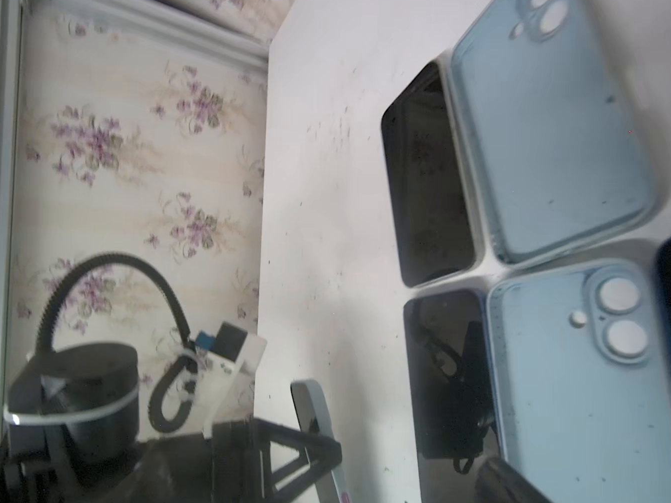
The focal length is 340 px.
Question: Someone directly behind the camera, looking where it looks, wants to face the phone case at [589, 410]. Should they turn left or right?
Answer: Right.

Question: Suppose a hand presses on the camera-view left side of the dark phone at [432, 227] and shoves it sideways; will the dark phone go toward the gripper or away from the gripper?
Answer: Away from the gripper.

